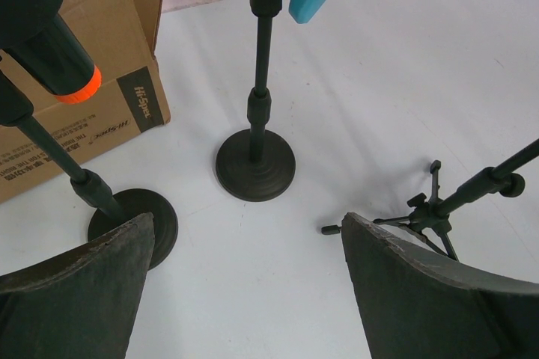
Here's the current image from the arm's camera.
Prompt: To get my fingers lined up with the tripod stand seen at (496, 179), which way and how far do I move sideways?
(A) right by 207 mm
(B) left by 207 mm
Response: (A) right by 207 mm

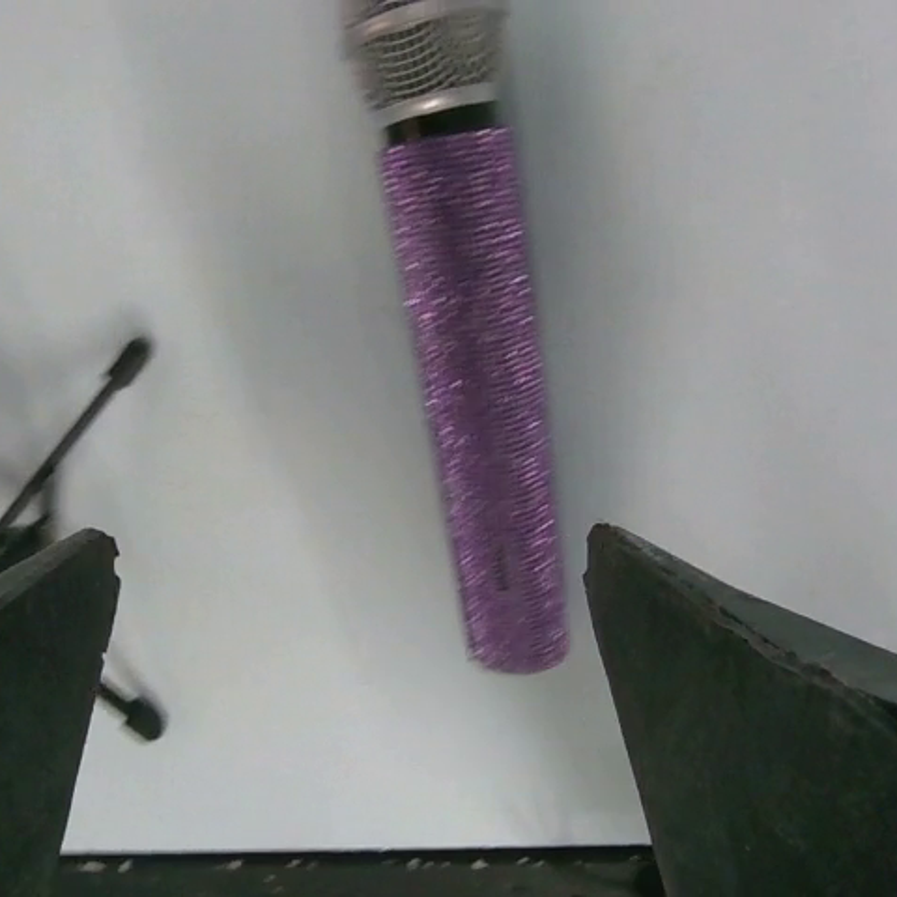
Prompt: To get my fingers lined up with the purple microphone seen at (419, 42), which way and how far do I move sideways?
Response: right by 19 mm

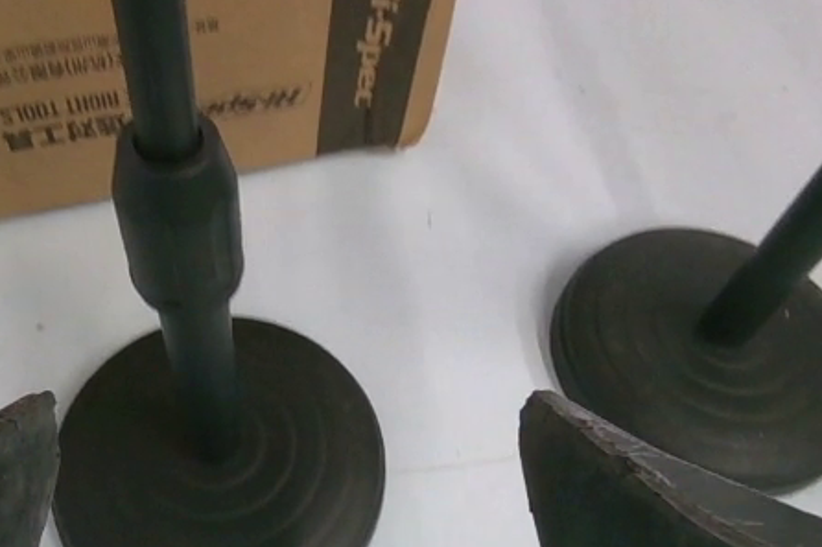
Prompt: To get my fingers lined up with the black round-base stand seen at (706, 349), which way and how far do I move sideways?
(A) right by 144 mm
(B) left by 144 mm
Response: (A) right by 144 mm

